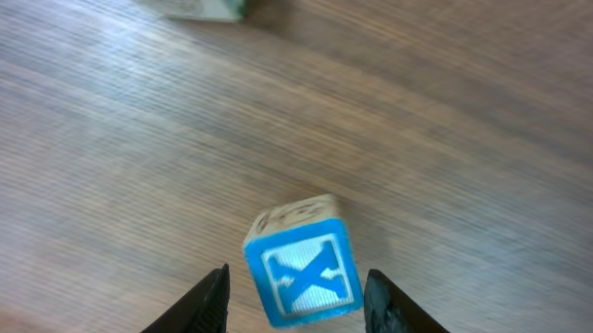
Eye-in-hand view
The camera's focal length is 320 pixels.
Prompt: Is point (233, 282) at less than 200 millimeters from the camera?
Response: Yes

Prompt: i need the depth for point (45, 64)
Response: 115 millimeters

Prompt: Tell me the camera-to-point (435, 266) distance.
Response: 123 millimeters

